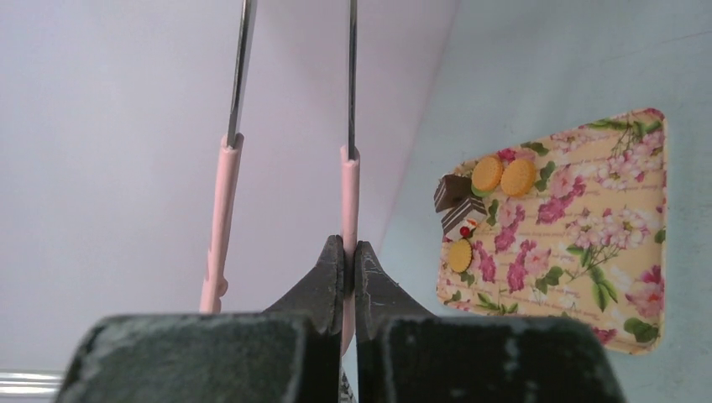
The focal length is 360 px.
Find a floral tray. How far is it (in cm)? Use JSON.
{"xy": [567, 243], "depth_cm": 37.2}
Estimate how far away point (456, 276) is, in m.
0.53
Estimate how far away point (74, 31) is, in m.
0.53
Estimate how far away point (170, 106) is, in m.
0.59
